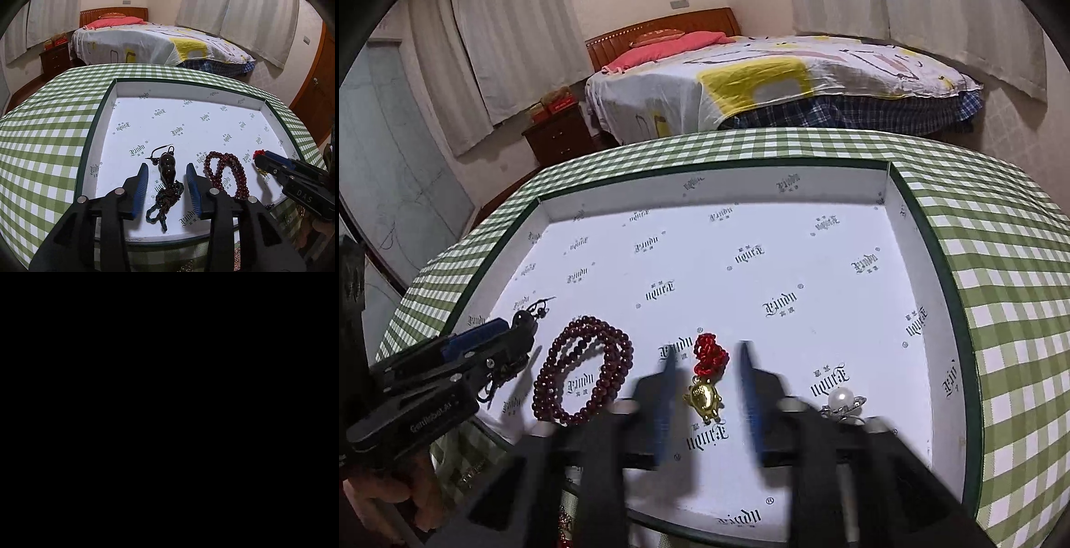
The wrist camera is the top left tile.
depth at the dark gourd pendant at (166, 170) - 0.121 m
depth reading for the box at (188, 90) - 0.213 m
camera range to pixel (83, 61) - 1.046 m
pixel (244, 174) depth from viewpoint - 0.133 m
